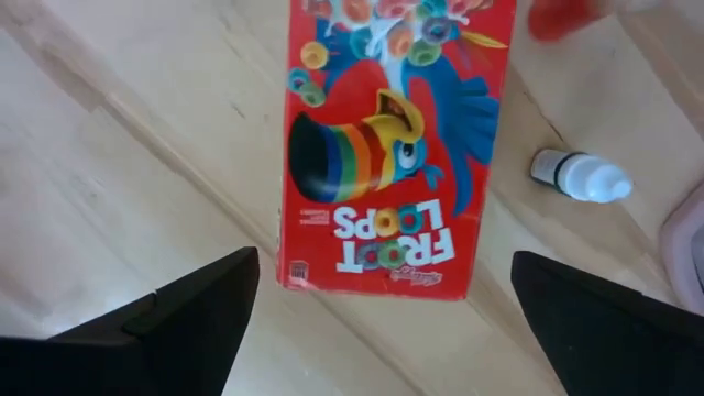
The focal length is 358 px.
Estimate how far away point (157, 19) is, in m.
0.151
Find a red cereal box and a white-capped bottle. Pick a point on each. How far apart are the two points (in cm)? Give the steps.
Red cereal box: at (391, 143), depth ≈ 12.3 cm
White-capped bottle: at (581, 175), depth ≈ 13.1 cm
Offset across the image ≈ 7.2 cm
Depth offset = 13.1 − 12.3 = 0.8 cm
Straight-line distance = √(offset across the image² + depth offset²) = √(7.2² + 0.8²) = 7.2 cm
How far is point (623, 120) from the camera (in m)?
0.159
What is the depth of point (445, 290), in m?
0.136
